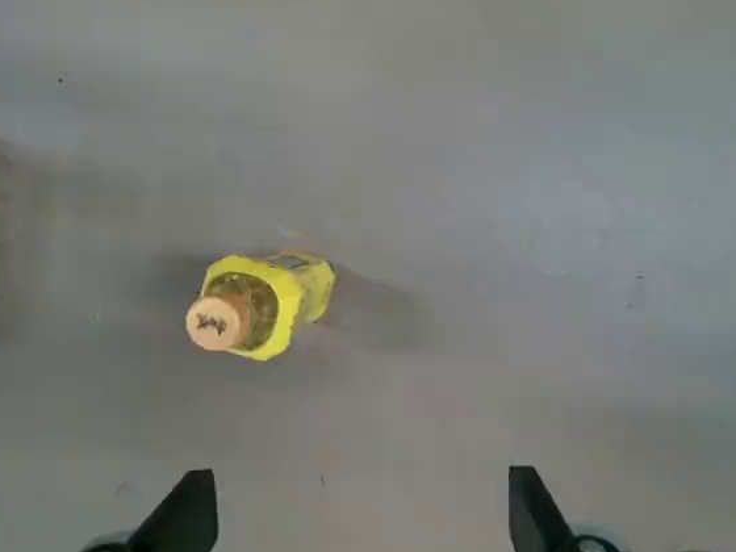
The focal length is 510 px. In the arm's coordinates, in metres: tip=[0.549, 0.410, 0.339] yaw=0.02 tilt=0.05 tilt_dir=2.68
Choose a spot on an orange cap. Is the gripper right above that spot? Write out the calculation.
Orange cap: pixel (220, 321)
Spot straight below the gripper: (401, 318)
Offset right in the image ≈ -0.087 m
Offset up in the image ≈ 0.030 m
Image right, in the arm's axes = (cos(yaw), sin(yaw)) = (cos(0.02), sin(0.02)) = (1.000, 0.020)
Image up, in the arm's axes = (-sin(yaw), cos(yaw)) = (-0.020, 1.000)
Move = offset right × image right + offset up × image up = -0.087 × (1.000, 0.020) + 0.030 × (-0.020, 1.000) = (-0.088, 0.028) m
New position = tip + move = (0.549, 0.410) + (-0.088, 0.028) = (0.461, 0.438) m
Length of the move = √((-0.088)² + 0.028²) = 0.092 m
Lined up (within 0.02 m)? 0.092 ≥ 0.02, so no
